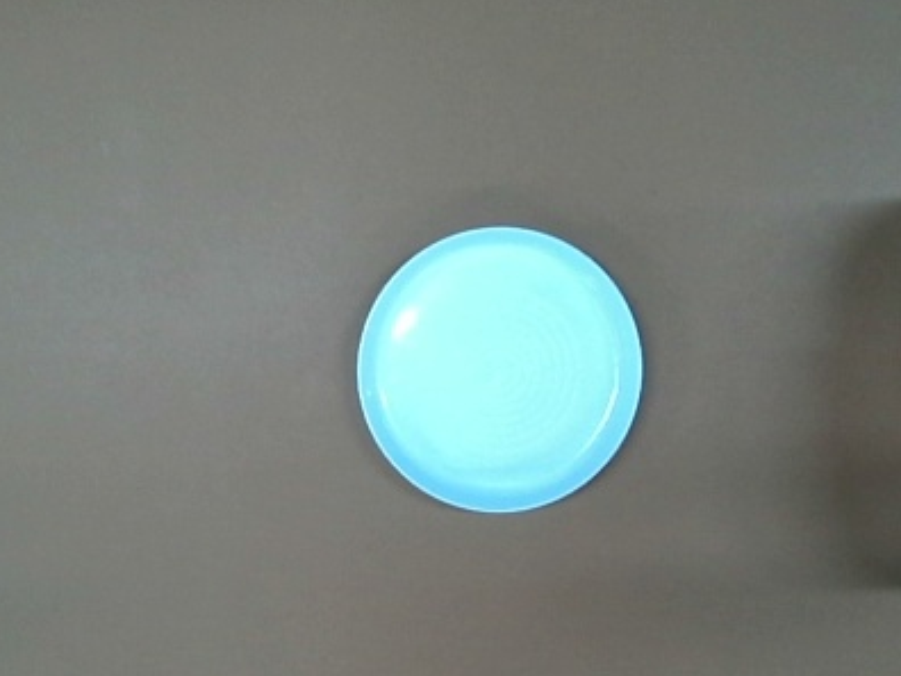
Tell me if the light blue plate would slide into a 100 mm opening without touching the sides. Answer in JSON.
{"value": false}

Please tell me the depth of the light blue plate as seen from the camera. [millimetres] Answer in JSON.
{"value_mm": 589}

